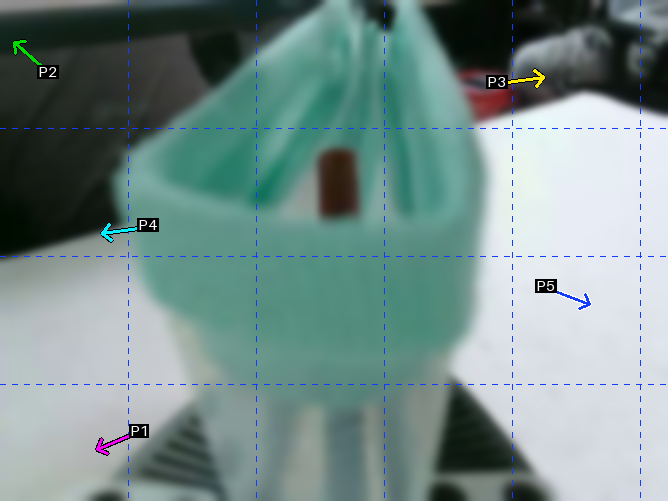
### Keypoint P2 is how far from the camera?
40.7 centimetres.

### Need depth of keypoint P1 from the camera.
25.9 centimetres.

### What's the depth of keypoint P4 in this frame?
44.4 centimetres.

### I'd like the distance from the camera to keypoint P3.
158.9 centimetres.

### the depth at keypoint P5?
32.9 centimetres.

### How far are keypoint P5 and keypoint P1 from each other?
32.3 centimetres.

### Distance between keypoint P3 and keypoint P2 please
158.6 centimetres.

